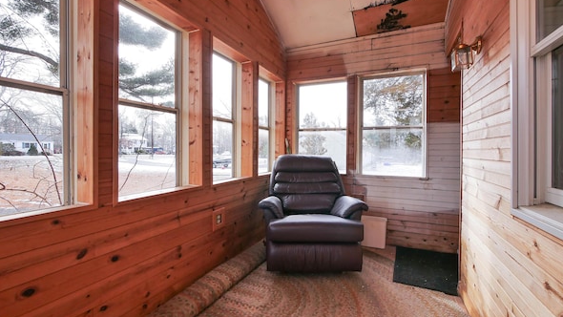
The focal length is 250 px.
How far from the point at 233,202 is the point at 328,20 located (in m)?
2.43

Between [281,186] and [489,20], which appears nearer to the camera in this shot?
[489,20]

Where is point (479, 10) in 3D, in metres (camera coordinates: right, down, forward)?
(1.31, -0.97, 1.62)

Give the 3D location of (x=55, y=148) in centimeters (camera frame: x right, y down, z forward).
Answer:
(-117, -5, 135)

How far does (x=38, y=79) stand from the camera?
1263 millimetres

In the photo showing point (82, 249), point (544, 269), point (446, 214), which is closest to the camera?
point (544, 269)

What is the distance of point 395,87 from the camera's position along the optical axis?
10.3ft

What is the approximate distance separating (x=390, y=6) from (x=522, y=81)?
2129mm

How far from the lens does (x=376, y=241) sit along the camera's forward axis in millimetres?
2950

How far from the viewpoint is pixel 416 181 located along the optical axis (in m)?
2.97

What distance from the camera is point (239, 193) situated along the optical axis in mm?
2618

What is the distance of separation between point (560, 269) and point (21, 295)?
2.06m

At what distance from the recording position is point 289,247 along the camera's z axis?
2183 millimetres

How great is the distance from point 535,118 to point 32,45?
7.66 ft

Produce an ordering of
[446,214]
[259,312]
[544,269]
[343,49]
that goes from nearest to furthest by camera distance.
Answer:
[544,269], [259,312], [446,214], [343,49]

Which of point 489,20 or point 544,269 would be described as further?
point 489,20

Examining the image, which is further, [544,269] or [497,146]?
[497,146]

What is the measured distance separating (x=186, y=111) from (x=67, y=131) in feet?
2.70

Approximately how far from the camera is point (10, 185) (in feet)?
3.92

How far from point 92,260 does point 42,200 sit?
38 centimetres

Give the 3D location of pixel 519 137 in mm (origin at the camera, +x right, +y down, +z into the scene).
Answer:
(1063, -96, 1089)

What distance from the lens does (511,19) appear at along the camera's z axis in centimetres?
113

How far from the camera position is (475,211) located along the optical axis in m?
1.65
